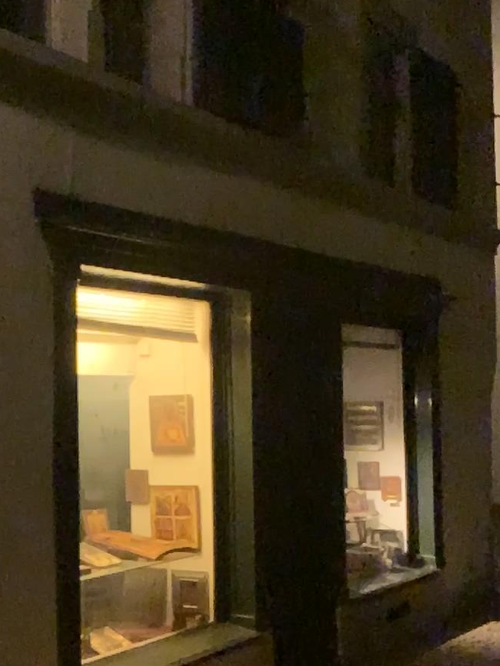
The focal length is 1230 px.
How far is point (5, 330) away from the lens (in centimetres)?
473

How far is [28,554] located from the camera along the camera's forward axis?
475 centimetres

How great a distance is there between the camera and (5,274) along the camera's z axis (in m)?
4.73

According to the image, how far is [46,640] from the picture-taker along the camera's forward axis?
476cm
